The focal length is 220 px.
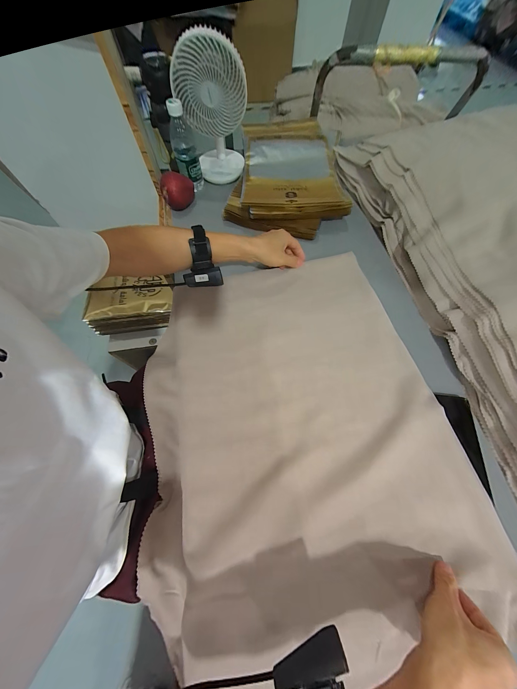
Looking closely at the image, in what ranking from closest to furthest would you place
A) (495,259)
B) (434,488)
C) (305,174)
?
(434,488) < (495,259) < (305,174)

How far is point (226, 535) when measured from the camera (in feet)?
1.031

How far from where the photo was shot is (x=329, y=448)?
368mm

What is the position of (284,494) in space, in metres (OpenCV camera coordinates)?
(0.039, 0.227, 0.337)

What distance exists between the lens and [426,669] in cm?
20.4

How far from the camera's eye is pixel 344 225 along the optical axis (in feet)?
1.854

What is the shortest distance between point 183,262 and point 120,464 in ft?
1.154

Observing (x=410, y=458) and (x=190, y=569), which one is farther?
(x=410, y=458)

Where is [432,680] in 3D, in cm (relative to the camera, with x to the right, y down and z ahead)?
(15.5, 30.0, 19.9)

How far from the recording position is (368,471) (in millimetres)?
350

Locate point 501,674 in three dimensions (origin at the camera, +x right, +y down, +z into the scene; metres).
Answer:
(0.231, 0.314, 0.212)

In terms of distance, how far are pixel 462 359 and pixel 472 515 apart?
243 millimetres

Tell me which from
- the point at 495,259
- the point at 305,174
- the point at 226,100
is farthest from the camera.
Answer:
the point at 305,174

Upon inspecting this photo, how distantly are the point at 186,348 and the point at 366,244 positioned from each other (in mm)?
498

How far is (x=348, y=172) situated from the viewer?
61.0 centimetres

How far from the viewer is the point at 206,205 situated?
1.983 feet

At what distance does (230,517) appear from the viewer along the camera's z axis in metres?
0.324

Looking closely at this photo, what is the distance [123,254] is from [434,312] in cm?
57.7

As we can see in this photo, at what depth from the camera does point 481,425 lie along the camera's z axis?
38.2 centimetres

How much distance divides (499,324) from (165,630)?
716 mm

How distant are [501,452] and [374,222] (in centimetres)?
52.2

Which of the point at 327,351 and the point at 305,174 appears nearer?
the point at 327,351

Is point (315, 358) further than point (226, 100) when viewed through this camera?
No
